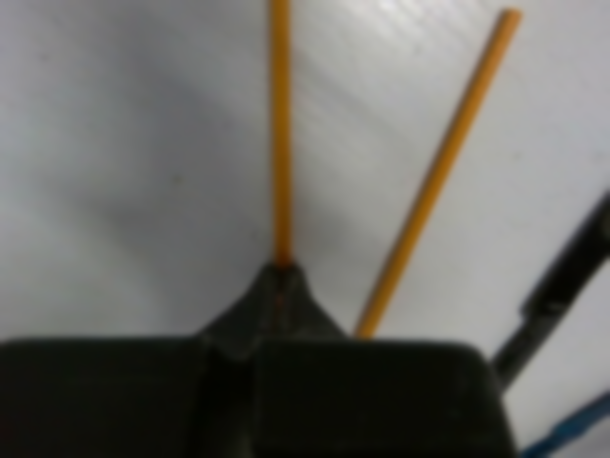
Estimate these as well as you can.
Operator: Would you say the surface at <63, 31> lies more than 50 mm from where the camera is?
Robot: yes
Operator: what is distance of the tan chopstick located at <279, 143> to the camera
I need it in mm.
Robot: roughly 118 mm
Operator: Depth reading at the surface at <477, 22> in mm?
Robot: roughly 102 mm
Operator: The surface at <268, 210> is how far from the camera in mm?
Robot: roughly 133 mm
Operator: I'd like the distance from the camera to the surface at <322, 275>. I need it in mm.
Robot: roughly 153 mm
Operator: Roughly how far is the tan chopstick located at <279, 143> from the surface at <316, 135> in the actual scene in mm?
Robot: roughly 12 mm
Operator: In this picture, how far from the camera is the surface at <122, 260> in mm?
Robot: roughly 140 mm
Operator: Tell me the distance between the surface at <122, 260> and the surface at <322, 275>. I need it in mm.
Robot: roughly 78 mm
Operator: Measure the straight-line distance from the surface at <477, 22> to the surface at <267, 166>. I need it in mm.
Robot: roughly 73 mm
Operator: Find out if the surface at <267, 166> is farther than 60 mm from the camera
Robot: yes
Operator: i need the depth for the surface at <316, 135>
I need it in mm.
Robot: roughly 118 mm
